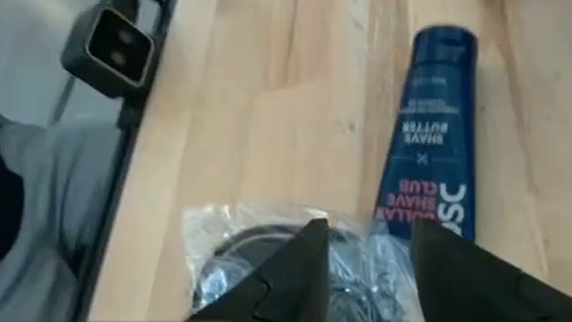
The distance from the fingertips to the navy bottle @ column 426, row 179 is 0.068 meters.
